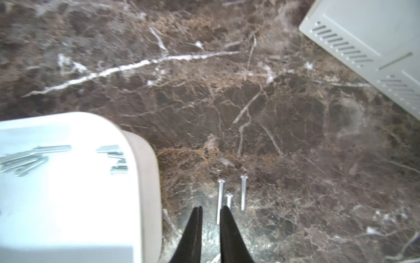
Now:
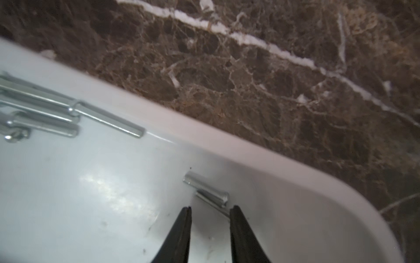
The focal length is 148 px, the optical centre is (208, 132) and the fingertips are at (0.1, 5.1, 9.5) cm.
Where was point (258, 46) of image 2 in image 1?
[114, 71]
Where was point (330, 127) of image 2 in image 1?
[174, 87]
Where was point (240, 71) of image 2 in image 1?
[110, 89]
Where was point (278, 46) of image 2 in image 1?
[125, 64]
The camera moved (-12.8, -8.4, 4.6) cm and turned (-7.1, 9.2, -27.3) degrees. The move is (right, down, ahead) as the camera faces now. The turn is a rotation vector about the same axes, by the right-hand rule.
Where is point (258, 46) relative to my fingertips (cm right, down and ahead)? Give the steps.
In image 1: (114, 71)
Lens distortion: small
Without the rotation = (114, 71) rotated by (7.1, -9.2, 27.3) degrees = (121, -11)
Parallax in x = 121 - 258 = -137 px
Pixels from centre = 121 - 208 = -87 px
Depth = (focal length · move right - pixels from centre · move ahead) / parallax = (148 · (-12.8) - (-87) · 4.6) / (-137) = (-1894.4 - (-400.2)) / (-137) = -1494.2 / (-137) = 10.9 cm
Right of the camera ≈ 3.7 cm
Down from the camera ≈ -5.9 cm
From the fingertips = (right, down, depth) - fingertips = (3.7, -5.9, 10.9) - (0.1, 5.1, 9.5) = (3.6, -11.0, 1.4) cm
Between the fingers? no
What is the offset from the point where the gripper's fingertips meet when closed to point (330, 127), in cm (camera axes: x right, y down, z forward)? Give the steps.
In image 1: (174, 87)
Lens distortion: small
Without the rotation = (174, 87) rotated by (7.1, -9.2, 27.3) degrees = (178, 47)
Parallax in x = 178 - 330 = -152 px
Pixels from centre = 178 - 208 = -30 px
Depth = (focal length · move right - pixels from centre · move ahead) / parallax = (148 · (-12.8) - (-30) · 4.6) / (-152) = (-1894.4 - (-138)) / (-152) = -1756.4 / (-152) = 11.6 cm
Right of the camera = (x - centre x) · depth / focal length = (330 - 208) · 11.6 / 148 = 9.6 cm
Down from the camera = (y - centre y) · depth / focal length = (127 - 132) · 11.6 / 148 = -0.4 cm
From the fingertips = (right, down, depth) - fingertips = (9.6, -0.4, 11.6) - (0.1, 5.1, 9.5) = (9.5, -5.5, 2.1) cm
Between the fingers? no
